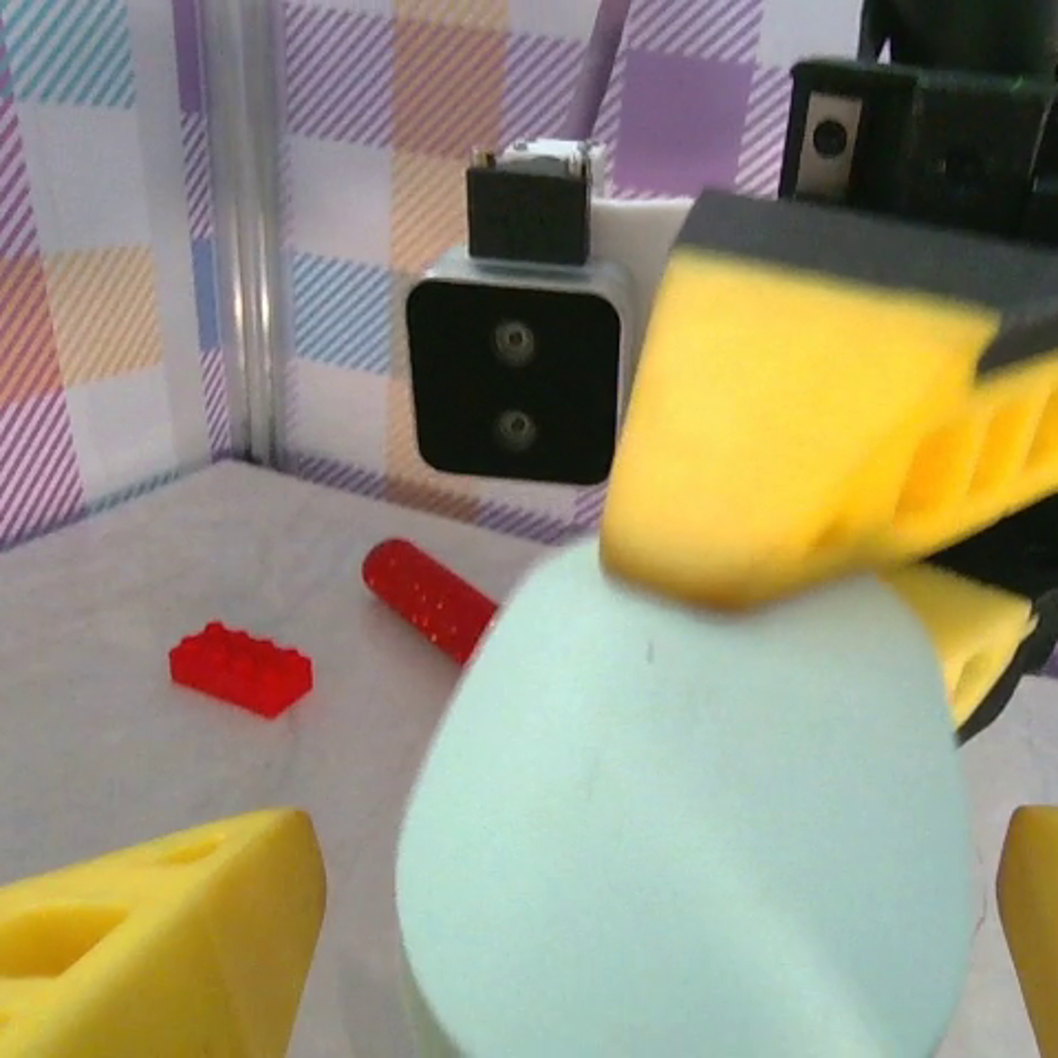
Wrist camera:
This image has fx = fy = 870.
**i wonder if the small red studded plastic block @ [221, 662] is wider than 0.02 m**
yes

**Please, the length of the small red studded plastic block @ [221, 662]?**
0.066 m

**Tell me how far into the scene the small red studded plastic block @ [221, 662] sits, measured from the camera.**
0.432 m

